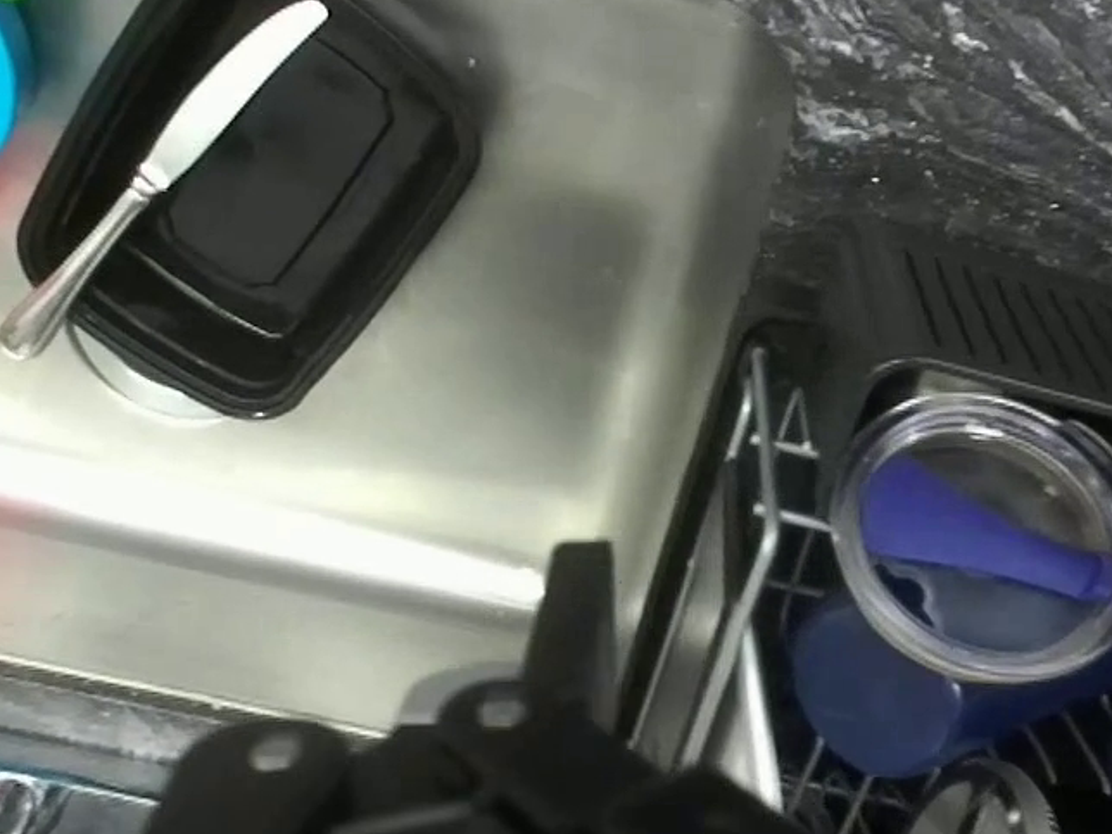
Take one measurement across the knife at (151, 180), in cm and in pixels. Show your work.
True span ~ 23.1 cm
Edges: (4, 352), (305, 0)
Span in pixels = sqrt((305 - 4)**2 + (352 - 0)**2) = 463 px
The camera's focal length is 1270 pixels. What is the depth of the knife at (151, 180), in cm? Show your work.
Distance from the camera = focal length * true span / span in pixels = 1270 * 23.1 / 463 = 63.4 cm
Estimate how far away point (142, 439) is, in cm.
69.9
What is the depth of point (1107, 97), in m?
0.46
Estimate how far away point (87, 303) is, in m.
0.63
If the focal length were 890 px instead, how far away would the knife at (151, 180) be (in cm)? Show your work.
Distance from the camera = focal length * true span / span in pixels = 890 * 23.1 / 463 = 44.4 cm
